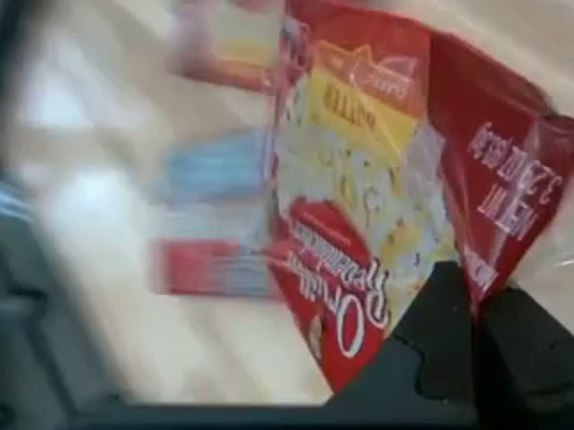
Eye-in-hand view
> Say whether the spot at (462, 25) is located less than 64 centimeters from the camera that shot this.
Yes
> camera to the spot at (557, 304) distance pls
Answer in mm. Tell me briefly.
The camera sees the spot at (557, 304) at a depth of 237 millimeters.
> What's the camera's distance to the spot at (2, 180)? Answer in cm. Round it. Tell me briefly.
Relative to the camera, the spot at (2, 180) sits at a depth of 70 centimeters.
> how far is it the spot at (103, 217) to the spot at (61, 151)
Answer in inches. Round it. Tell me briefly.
The 3D distance between the spot at (103, 217) and the spot at (61, 151) comes to 4 inches.
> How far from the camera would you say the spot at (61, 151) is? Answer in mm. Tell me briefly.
Looking through the camera, the spot at (61, 151) is about 607 millimeters away.
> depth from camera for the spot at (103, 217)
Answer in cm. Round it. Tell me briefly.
The camera is separated from the spot at (103, 217) by 54 centimeters.
